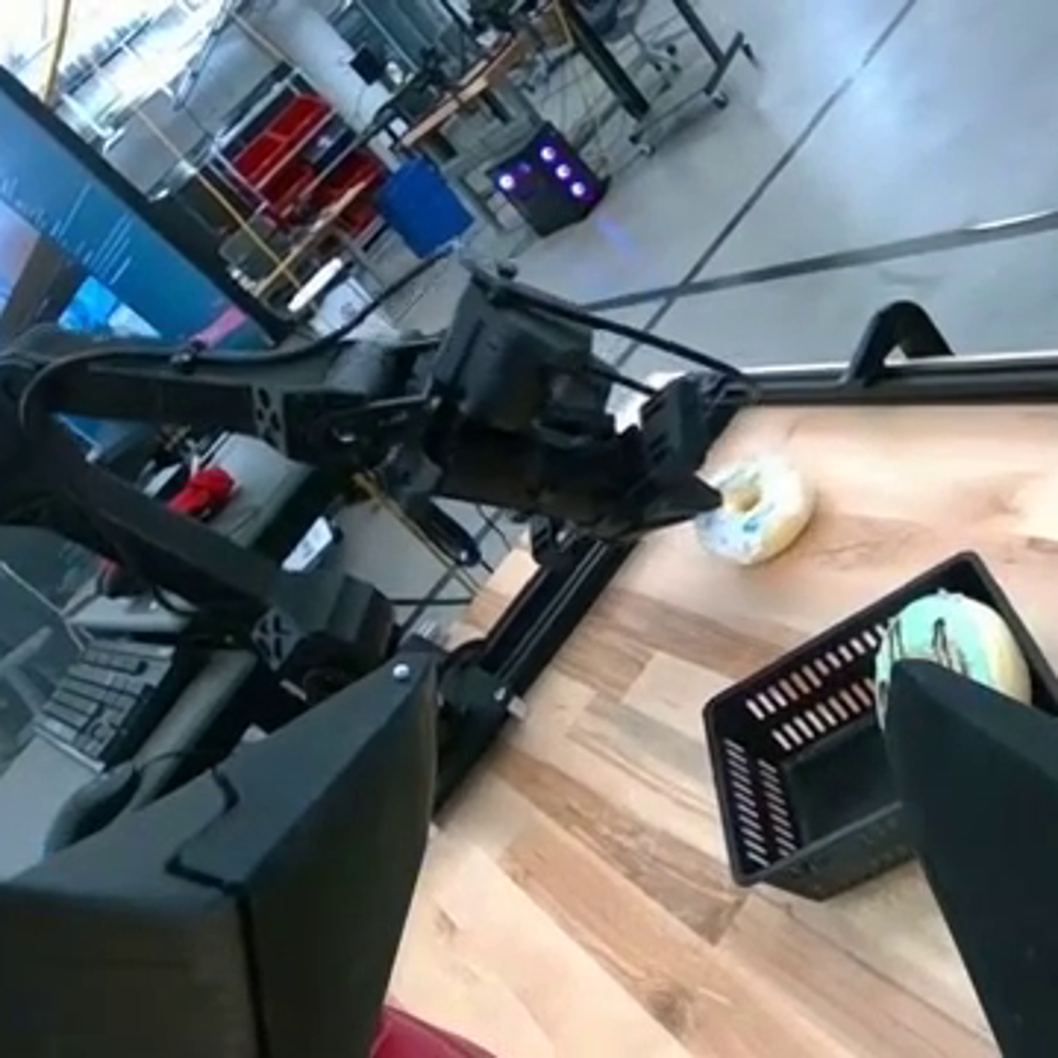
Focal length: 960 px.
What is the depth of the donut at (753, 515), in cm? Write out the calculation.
True span ≈ 7.7 cm
Edge pixels: (739, 561), (773, 458)
Span in pixels = √((773 - 739)² + (561 - 458)²) = 108 px
Distance = focal length × true span / span in pixels = 960 × 7.7 / 108 = 68.4 cm
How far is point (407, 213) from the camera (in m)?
5.701
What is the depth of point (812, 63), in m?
4.288
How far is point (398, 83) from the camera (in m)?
5.287
